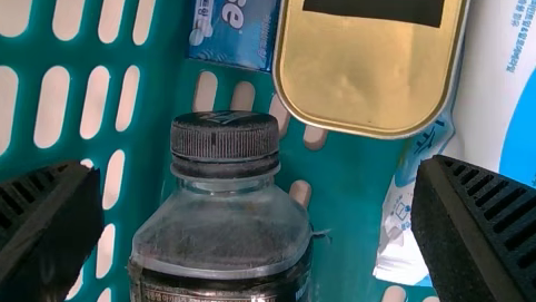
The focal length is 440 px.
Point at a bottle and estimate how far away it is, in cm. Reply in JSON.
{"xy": [221, 261], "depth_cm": 14.3}
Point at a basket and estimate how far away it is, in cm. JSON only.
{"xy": [58, 44], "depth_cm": 12.7}
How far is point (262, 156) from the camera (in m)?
0.153
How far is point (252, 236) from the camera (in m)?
0.148
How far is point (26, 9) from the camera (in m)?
0.113
